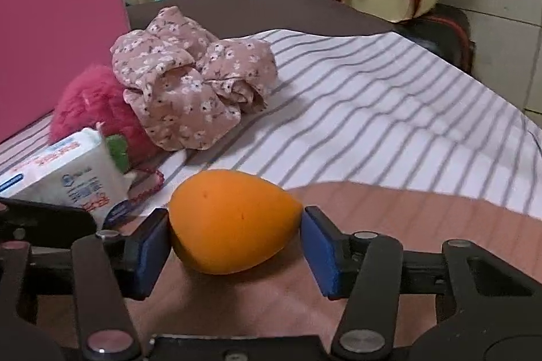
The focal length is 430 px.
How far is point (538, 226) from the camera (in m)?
0.159
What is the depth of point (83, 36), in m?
0.290
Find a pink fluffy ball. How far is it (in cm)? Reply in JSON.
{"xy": [90, 101], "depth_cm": 20.1}
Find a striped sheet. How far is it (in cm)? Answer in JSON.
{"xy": [370, 108], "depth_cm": 25.0}
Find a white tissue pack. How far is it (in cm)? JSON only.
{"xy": [78, 173], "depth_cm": 17.1}
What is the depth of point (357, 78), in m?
0.281
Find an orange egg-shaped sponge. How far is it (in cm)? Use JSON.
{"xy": [230, 219], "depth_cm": 13.0}
